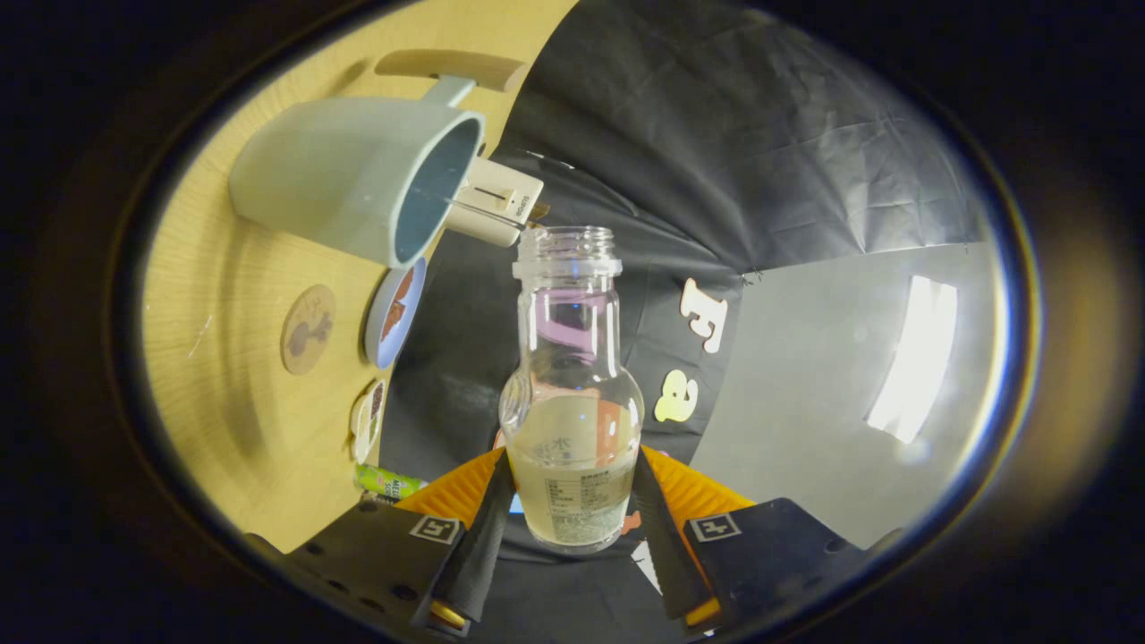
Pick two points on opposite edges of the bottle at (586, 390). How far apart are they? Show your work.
Real size ≈ 5.5 cm
Endpoints: (506, 382), (642, 397)
Size in the image = √((642 - 506)² + (397 - 382)²) = 137 px
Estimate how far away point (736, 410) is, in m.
1.436
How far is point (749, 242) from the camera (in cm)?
116.6
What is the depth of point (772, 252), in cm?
119.6
